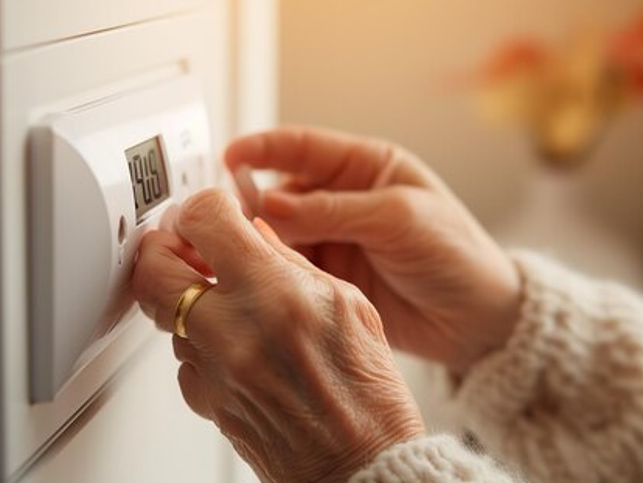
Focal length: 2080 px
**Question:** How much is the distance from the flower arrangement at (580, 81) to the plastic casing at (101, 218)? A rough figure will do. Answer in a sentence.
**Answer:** The distance of the flower arrangement at (580, 81) from the plastic casing at (101, 218) is about 1.52 m.

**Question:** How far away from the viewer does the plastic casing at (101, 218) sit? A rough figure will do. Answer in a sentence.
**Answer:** The plastic casing at (101, 218) has a depth from the camera of 0.82 m.

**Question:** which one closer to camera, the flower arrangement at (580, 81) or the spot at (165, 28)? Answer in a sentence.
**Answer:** Comparing the flower arrangement at (580, 81) with the spot at (165, 28), the nearer to the camera is the spot at (165, 28).

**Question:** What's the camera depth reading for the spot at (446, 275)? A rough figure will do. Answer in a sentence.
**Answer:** Looking through the camera, the spot at (446, 275) is about 1.12 m away.

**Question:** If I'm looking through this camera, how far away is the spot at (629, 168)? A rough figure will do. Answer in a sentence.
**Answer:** In this image, the depth of the spot at (629, 168) is roughly 2.44 m.

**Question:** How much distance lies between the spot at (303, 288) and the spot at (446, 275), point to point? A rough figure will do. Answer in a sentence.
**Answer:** The direct distance between the spot at (303, 288) and the spot at (446, 275) works out to 0.28 m.

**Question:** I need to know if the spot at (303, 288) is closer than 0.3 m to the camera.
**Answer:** no

